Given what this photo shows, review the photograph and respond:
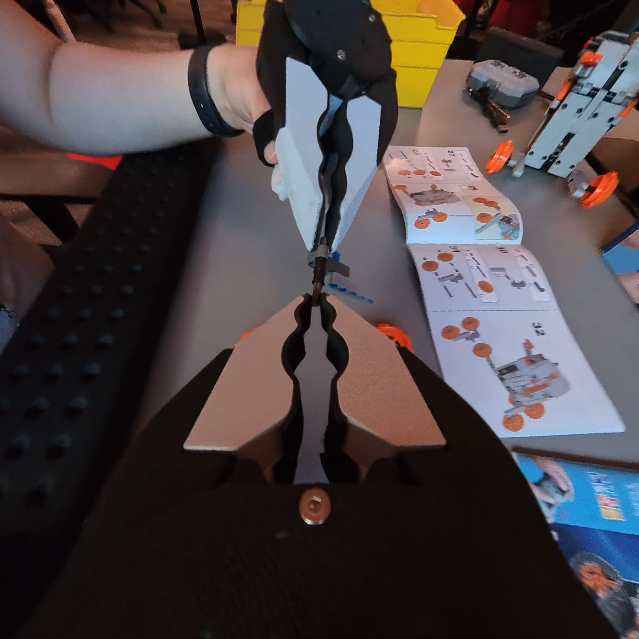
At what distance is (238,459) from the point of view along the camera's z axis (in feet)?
0.206

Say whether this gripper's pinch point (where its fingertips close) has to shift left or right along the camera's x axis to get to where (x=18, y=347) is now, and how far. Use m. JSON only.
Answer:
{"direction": "left", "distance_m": 0.202}

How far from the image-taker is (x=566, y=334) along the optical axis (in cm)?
23.2

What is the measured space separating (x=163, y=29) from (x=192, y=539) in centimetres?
370.5

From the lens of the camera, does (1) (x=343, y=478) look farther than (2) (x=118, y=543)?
Yes

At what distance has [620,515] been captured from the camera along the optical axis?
16.5cm

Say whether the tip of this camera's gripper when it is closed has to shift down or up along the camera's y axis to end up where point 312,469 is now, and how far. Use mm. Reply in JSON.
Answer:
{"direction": "down", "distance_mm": 110}

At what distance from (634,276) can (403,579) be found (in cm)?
36.5

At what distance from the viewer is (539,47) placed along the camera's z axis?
42.5cm

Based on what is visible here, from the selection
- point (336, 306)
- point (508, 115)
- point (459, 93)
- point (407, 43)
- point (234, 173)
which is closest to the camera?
point (336, 306)

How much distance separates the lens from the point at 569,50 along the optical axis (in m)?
2.117

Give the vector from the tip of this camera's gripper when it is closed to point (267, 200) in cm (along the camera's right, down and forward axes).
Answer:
(-5.7, -11.9, 14.7)

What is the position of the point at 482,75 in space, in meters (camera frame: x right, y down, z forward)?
(0.264, -0.396, 0.435)

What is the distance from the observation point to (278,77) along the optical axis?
0.469 ft

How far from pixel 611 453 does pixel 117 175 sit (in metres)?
0.485

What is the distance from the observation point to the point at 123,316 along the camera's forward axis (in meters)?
0.197

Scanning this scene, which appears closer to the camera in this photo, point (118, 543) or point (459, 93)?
point (118, 543)

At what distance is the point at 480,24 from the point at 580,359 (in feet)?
14.410

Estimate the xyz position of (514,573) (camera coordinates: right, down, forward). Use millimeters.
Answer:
(31, 40, 42)

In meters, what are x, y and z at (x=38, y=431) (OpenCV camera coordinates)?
(-0.164, 0.066, 0.157)

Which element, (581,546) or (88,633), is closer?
(88,633)

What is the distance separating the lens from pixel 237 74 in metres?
0.204

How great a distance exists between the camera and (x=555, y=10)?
6.978 feet

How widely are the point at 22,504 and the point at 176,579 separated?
6.87 inches

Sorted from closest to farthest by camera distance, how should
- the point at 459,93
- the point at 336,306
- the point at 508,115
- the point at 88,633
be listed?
the point at 88,633, the point at 336,306, the point at 508,115, the point at 459,93

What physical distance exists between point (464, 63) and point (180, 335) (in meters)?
0.725

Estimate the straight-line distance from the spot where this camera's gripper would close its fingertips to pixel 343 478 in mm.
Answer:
117
